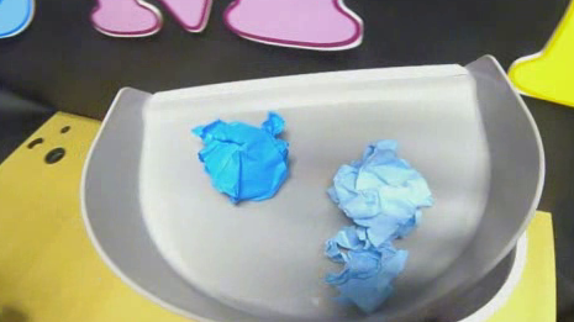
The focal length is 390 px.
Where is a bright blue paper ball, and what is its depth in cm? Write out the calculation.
Pixel: (243, 158)
Endpoints: (202, 165), (288, 152)
Span in pixels = sqrt((288 - 202)^2 + (165 - 152)^2) = 87 px
Real span: about 4.2 cm
Depth = focal length * real span / span in pixels = 390 * 4.2 / 87 = 18.8 cm
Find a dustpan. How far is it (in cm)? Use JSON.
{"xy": [311, 199], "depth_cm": 17.6}
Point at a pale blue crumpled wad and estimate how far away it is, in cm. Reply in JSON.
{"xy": [375, 217], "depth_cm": 16.4}
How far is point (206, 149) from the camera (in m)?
0.19
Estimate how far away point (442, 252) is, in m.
0.15
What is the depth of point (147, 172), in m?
0.19
